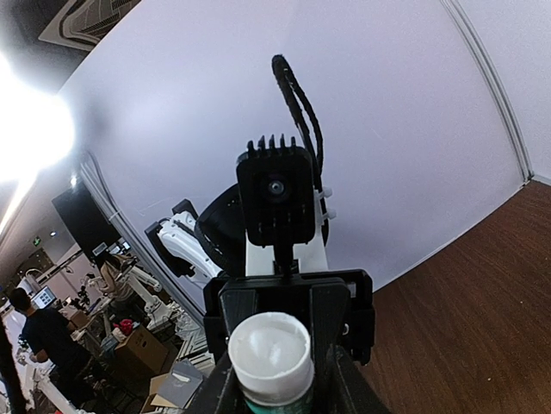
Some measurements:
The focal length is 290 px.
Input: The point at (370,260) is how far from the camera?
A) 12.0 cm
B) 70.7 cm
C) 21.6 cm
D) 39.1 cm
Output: B
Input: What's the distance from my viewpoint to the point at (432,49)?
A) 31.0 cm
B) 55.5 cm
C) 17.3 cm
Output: B
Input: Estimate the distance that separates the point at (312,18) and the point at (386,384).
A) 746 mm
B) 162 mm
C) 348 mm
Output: A
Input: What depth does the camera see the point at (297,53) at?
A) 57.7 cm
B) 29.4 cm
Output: A
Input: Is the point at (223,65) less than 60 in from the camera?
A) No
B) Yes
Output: B
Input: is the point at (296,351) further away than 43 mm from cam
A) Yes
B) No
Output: A
